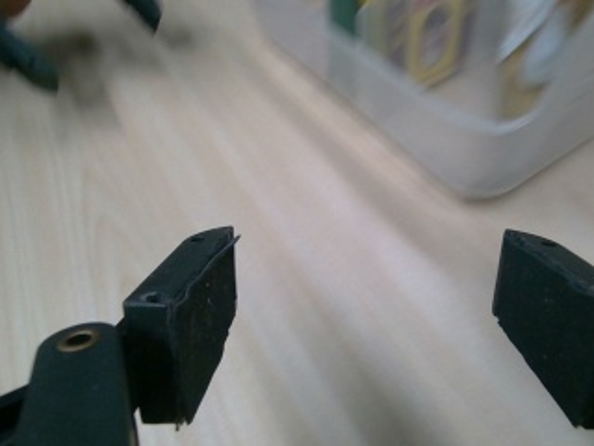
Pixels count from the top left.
Pixel (x=470, y=290) or pixel (x=8, y=283), farther from camera?
Pixel (x=8, y=283)
what's the real distance pixel (x=288, y=119) to pixel (x=533, y=296)
18.2 centimetres
Camera-to-pixel (x=288, y=119) range?
23.6 centimetres
depth of pixel (x=301, y=49) relative to pixel (x=451, y=354), how much more
9.3 centimetres
Is the separation between pixel (x=548, y=313) and the camera under 10 centimetres? True or false?
True
Depth to pixel (x=533, y=296), please.
7.9 centimetres
